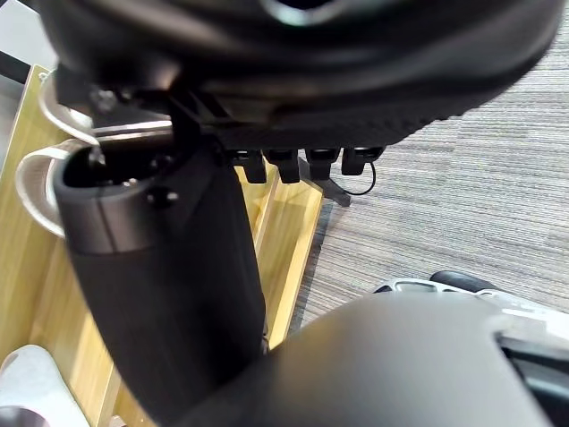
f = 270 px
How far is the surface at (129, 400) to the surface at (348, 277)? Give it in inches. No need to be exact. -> 17
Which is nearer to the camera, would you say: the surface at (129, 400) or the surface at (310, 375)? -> surface at (310, 375)
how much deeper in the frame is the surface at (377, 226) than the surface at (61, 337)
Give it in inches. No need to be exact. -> 10
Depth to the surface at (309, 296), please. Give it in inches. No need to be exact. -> 25
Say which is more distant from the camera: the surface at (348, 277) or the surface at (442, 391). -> surface at (348, 277)
